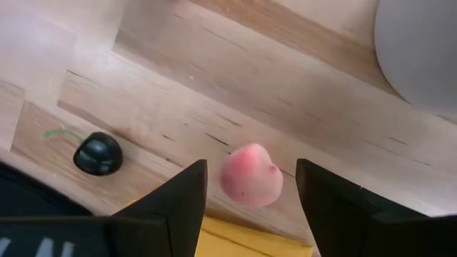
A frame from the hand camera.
If the column index for the pink fruit at (250, 175) were accidentally copied from the dark berry at (98, 154), would it be too large or too small, with columns numbered left to right? Answer: too small
Two claims: the dark berry at (98, 154) is to the left of the pink fruit at (250, 175), or the dark berry at (98, 154) is to the right of the pink fruit at (250, 175), from the camera's view. Which direction appears in the false claim: left or right? Answer: right
